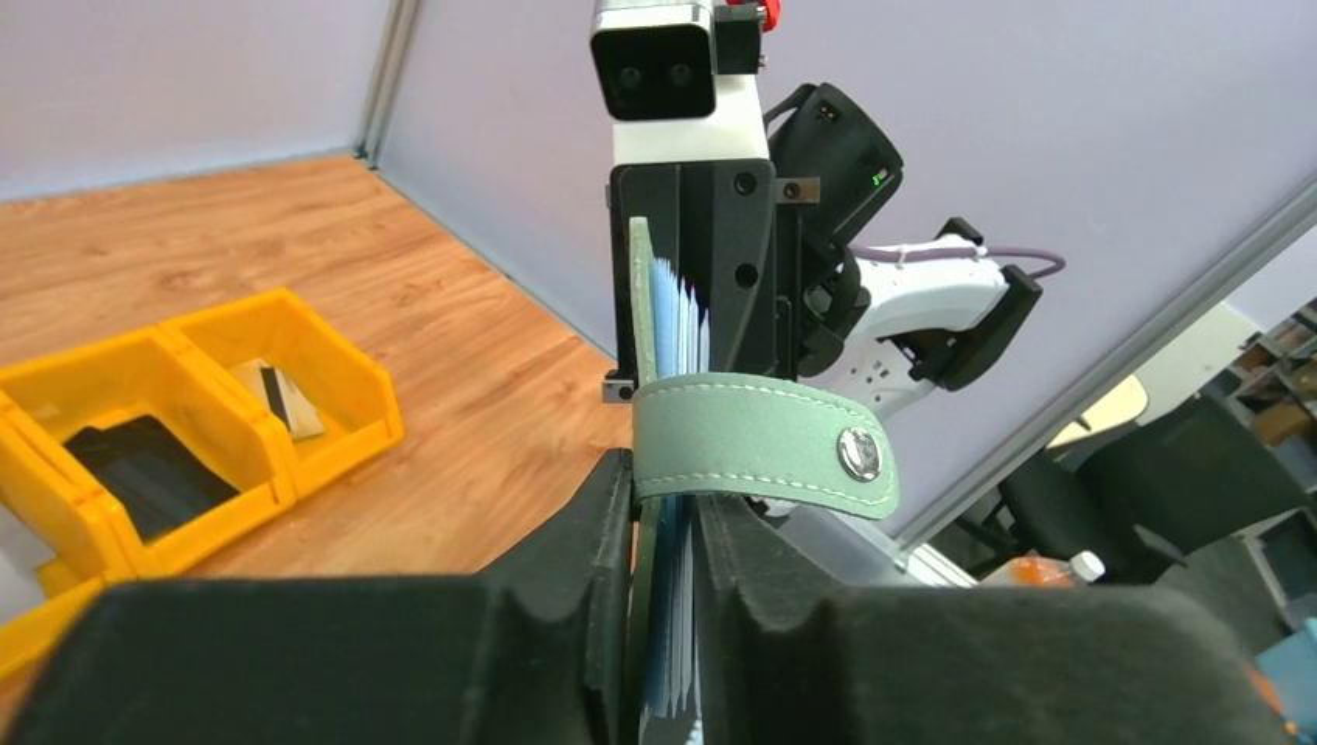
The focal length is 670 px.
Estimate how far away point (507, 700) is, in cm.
4.1
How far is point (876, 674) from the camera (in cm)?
3.2
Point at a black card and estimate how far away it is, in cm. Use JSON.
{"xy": [131, 471], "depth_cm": 52.3}
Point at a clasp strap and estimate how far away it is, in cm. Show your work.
Position in the image: (761, 455)
Edge pixels: (761, 498), (773, 379)
Span in pixels = √((773 − 761)² + (498 − 379)²) = 120 px
True span ≈ 2.1 cm
Distance = focal length × true span ÷ span in pixels = 670 × 2.1 ÷ 120 = 11.7 cm
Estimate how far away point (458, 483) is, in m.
0.674
